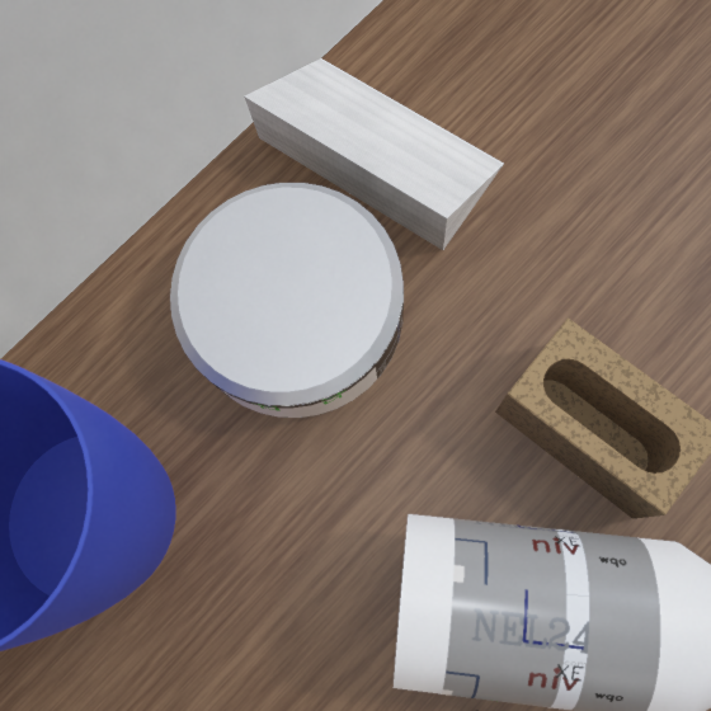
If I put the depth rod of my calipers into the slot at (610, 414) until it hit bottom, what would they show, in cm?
3
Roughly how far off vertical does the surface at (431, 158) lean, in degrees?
56
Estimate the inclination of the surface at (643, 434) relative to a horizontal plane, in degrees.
90
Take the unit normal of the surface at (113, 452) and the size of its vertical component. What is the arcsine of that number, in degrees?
1
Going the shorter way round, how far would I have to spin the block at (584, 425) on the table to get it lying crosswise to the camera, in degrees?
40
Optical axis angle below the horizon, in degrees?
76
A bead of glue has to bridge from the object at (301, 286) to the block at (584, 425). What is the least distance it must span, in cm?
4
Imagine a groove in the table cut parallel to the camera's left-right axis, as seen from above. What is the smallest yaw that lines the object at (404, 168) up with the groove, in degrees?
35
